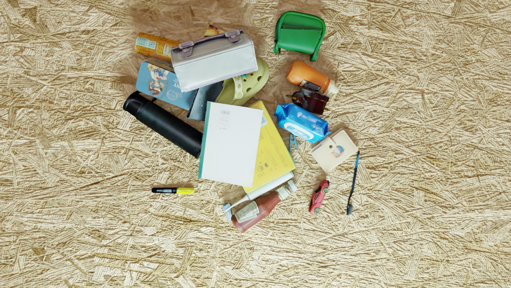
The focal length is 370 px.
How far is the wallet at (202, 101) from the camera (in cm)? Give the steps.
Opposite edges: (221, 81), (198, 120)
Actual size ≈ 12.2 cm
Apparent size = √((221 − 198)² + (120 − 81)²) = 45 px
Distance from the camera = focal length × actual size ÷ apparent size = 370 × 12.2 ÷ 45 = 100.3 cm
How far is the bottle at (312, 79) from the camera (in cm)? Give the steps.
Opposite edges: (287, 72), (338, 87)
Actual size ≈ 14.7 cm
Apparent size = √((338 − 287)² + (87 − 72)²) = 53 px
Distance from the camera = focal length × actual size ÷ apparent size = 370 × 14.7 ÷ 53 = 102.6 cm
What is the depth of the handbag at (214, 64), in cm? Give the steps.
Opposite edges: (174, 70), (254, 46)
Actual size ≈ 20.8 cm
Apparent size = √((254 − 174)² + (70 − 46)²) = 84 px
Distance from the camera = focal length × actual size ÷ apparent size = 370 × 20.8 ÷ 84 = 91.6 cm
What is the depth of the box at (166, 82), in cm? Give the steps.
Opposite edges: (138, 72), (195, 94)
Actual size ≈ 16.7 cm
Apparent size = √((195 − 138)² + (94 − 72)²) = 61 px
Distance from the camera = focal length × actual size ÷ apparent size = 370 × 16.7 ÷ 61 = 101.3 cm
